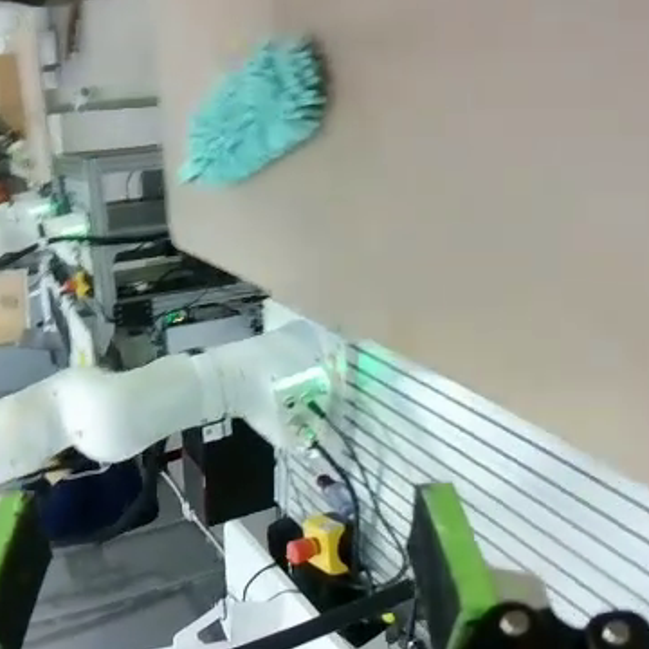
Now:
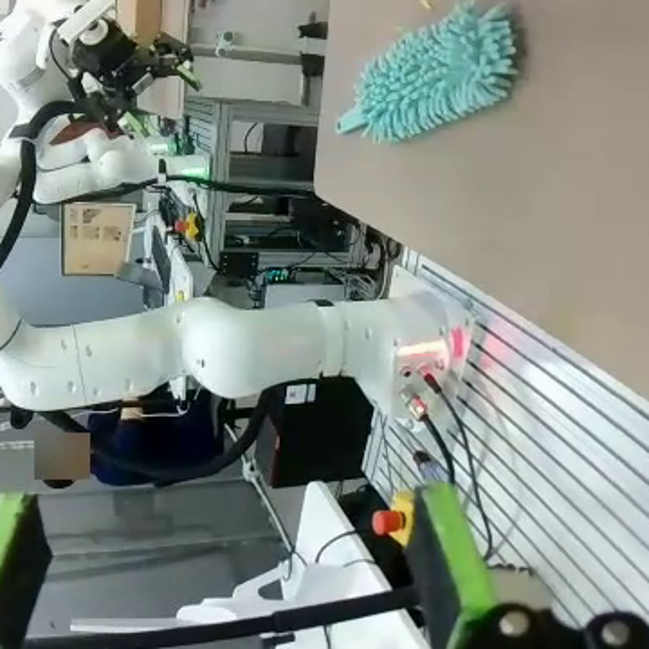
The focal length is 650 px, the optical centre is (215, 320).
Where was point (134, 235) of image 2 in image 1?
[30, 299]
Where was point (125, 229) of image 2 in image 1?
[20, 295]
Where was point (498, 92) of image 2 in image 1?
[310, 124]
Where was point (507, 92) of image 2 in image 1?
[319, 122]
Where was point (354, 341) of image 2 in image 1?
[231, 384]
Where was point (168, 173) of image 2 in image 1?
[48, 237]
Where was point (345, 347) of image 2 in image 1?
[223, 391]
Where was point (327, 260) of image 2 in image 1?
[221, 294]
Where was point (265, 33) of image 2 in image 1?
[131, 76]
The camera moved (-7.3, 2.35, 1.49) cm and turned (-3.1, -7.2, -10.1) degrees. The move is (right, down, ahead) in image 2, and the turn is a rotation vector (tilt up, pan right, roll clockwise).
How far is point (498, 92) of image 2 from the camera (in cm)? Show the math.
Same point in image 1: (310, 124)
Lens distortion: too large to triangulate
Depth ≈ 56.2 cm
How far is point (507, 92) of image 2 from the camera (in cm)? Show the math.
Same point in image 1: (319, 122)
Lens distortion: too large to triangulate
Depth ≈ 57.0 cm
